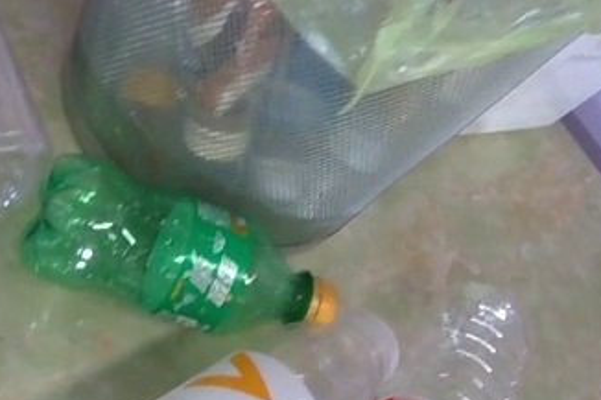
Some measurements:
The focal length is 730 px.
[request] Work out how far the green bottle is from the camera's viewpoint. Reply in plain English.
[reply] The camera is 33.3 cm from the green bottle.
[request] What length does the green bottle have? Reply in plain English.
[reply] Roughly 15.3 cm at its longest.
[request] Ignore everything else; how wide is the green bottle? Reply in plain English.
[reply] roughly 5.6 cm
